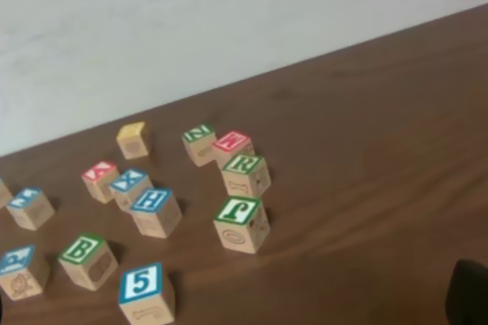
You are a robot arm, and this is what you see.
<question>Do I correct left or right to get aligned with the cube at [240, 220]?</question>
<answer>Right.</answer>
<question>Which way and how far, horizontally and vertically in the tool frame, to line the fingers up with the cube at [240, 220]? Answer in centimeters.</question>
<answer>Right 1.6 centimeters, down 11.4 centimeters.</answer>
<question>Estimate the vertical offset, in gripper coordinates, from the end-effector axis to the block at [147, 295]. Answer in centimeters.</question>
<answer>Down 13.9 centimeters.</answer>
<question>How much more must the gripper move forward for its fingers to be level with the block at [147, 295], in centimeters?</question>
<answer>About 15.0 centimeters.</answer>
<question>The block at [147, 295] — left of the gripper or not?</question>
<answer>Yes.</answer>
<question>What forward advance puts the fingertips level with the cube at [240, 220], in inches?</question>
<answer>About 7.9 inches.</answer>
